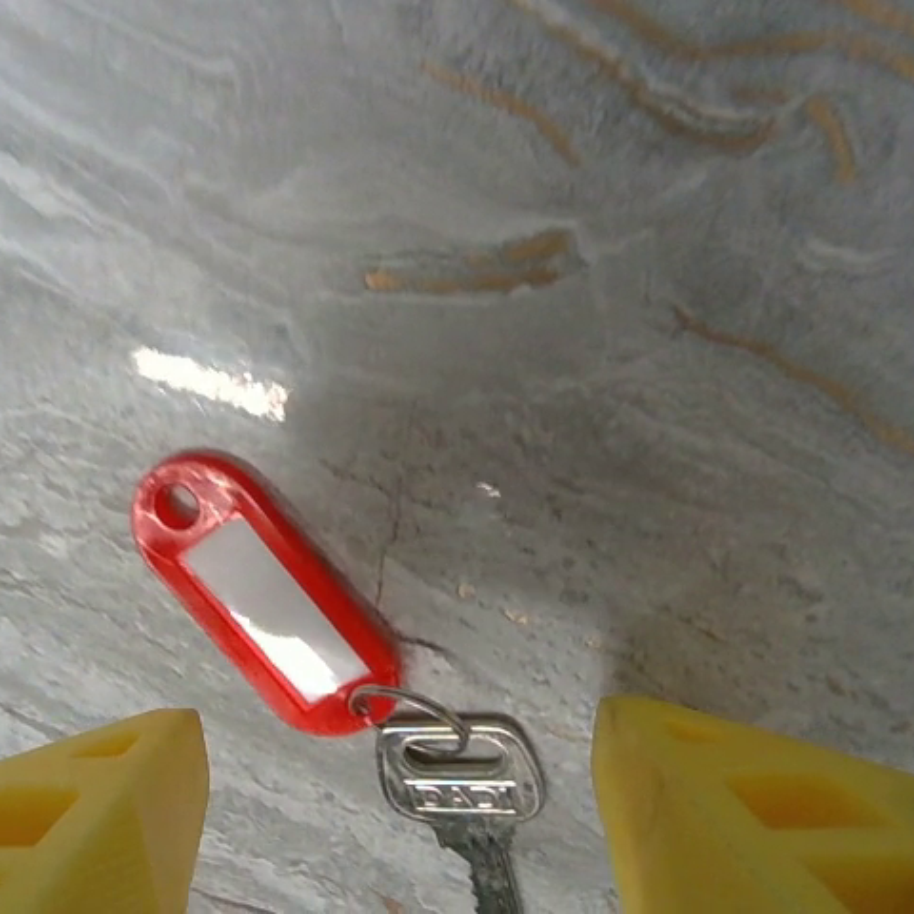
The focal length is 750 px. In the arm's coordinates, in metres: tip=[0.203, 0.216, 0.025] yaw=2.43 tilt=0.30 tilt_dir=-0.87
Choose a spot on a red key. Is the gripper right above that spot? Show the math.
Red key: pixel (216, 534)
Going straight down, the gripper lands at: (425, 667)
Error right in the picture ≈ -0.029 m
Error up in the picture ≈ 0.018 m
Picture right, in the arm's axes = (cos(yaw), sin(yaw)) = (cos(2.43), sin(2.43)) = (-0.757, 0.653)
Picture up, in the arm's axes = (-sin(yaw), cos(yaw)) = (-0.653, -0.757)
Move = error right × picture right + error up × picture up = -0.029 × (-0.757, 0.653) + 0.018 × (-0.653, -0.757) = (0.010, -0.033) m
New position = tip + move = (0.203, 0.216) + (0.010, -0.033) = (0.213, 0.183) m
Distance to move = √(0.010² + (-0.033)²) = 0.034 m
Lined up (within 0.02 m)? 0.034 ≥ 0.02, so no
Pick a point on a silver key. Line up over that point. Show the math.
Silver key: pixel (482, 791)
Going straight down, the gripper lands at: (425, 667)
Error right in the picture ≈ 0.010 m
Error up in the picture ≈ -0.022 m
Picture right, in the arm's axes = (cos(yaw), sin(yaw)) = (cos(2.43), sin(2.43)) = (-0.757, 0.653)
Picture up, in the arm's axes = (-sin(yaw), cos(yaw)) = (-0.653, -0.757)
Move = error right × picture right + error up × picture up = 0.010 × (-0.757, 0.653) + (-0.022) × (-0.653, -0.757) = (0.007, 0.023) m
New position = tip + move = (0.203, 0.216) + (0.007, 0.023) = (0.210, 0.239) m
Distance to move = √(0.007² + 0.023²) = 0.024 m
Lined up already (within 0.02 m)? 0.024 ≥ 0.02, so no
